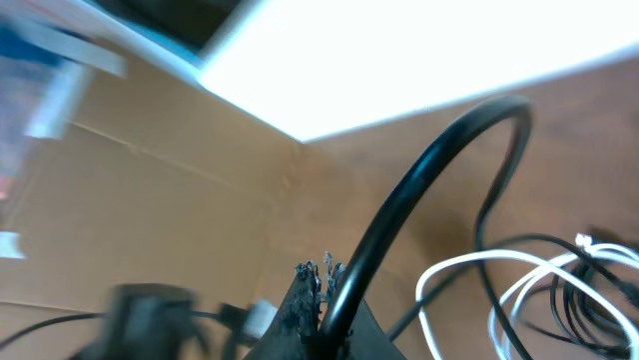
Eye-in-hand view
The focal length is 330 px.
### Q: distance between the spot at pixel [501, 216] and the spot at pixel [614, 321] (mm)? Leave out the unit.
179

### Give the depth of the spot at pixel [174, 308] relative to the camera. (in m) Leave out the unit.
0.268

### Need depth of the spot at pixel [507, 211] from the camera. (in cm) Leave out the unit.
49.6

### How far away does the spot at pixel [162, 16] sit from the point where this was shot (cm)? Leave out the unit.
70.2

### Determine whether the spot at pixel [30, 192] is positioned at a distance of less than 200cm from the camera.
yes

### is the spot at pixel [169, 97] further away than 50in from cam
no

